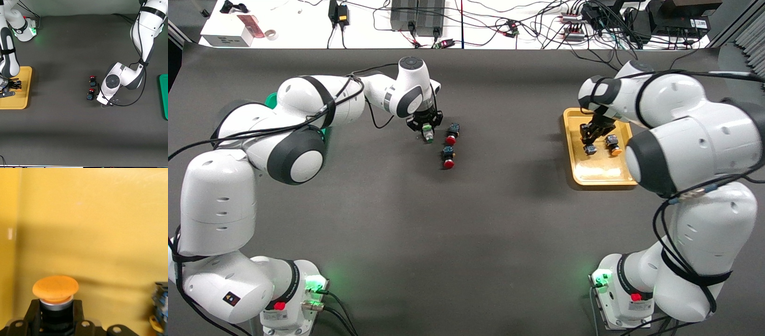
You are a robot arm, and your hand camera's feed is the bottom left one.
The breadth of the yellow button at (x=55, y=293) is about 3.8 centimeters.
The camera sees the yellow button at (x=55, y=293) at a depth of 14.6 centimeters.
